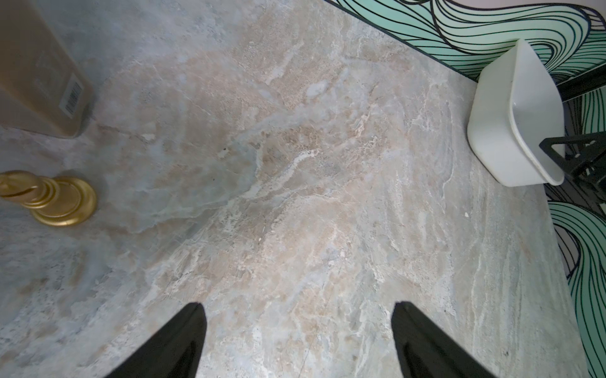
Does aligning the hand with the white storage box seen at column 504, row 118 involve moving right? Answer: Yes
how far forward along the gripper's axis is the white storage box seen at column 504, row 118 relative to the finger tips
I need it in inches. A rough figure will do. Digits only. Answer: 11
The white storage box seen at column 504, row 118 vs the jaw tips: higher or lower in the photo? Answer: Higher
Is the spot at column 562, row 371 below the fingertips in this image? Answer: Yes
